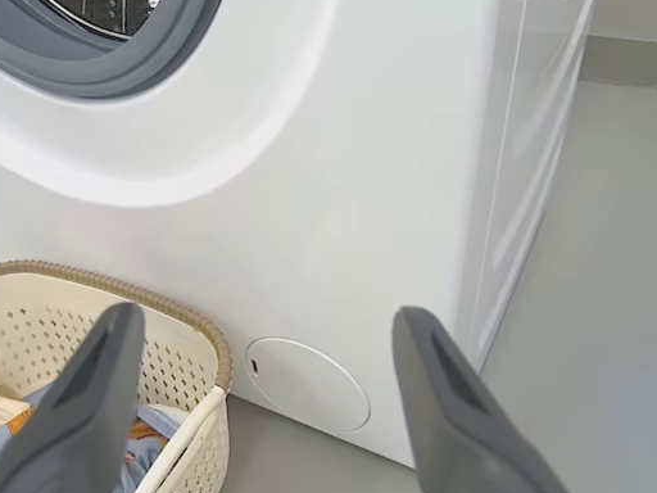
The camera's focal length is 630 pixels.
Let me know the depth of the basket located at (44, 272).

52.4 centimeters

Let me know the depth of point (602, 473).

51.3 centimeters

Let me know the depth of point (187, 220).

42.2 centimeters

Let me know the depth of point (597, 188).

78.9 centimeters

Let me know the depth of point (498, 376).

58.6 centimeters

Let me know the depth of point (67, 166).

46.9 centimeters

